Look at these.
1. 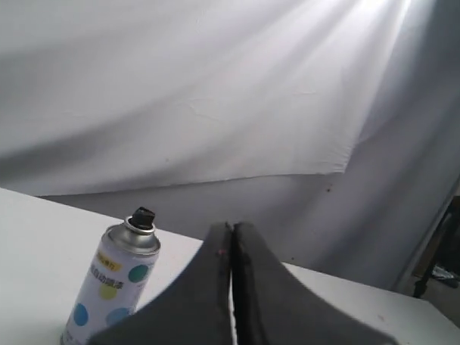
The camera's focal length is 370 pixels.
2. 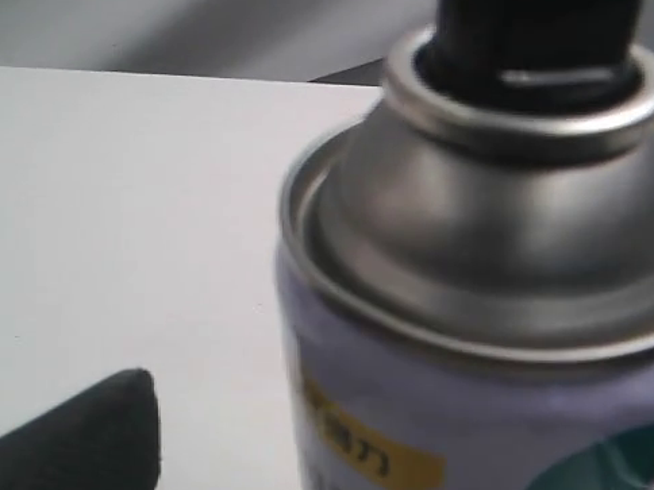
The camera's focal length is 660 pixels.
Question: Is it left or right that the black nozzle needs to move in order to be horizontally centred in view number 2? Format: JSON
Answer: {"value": "left"}

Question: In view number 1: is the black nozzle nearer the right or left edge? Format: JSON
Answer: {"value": "left"}

